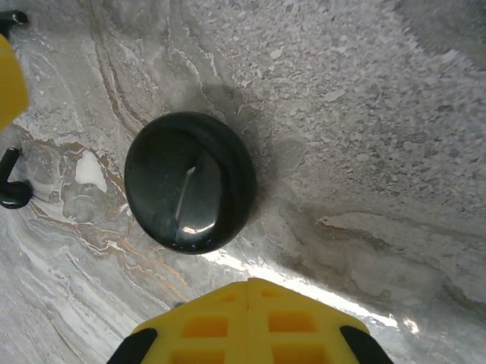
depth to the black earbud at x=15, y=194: 15.9 cm.
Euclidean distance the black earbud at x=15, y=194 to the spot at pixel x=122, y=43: 10.5 cm.
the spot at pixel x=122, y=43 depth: 11.9 cm.
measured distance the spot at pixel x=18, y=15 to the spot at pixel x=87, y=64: 4.4 cm.
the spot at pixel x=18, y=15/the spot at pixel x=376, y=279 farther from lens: The spot at pixel x=18, y=15.
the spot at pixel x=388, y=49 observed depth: 8.1 cm.
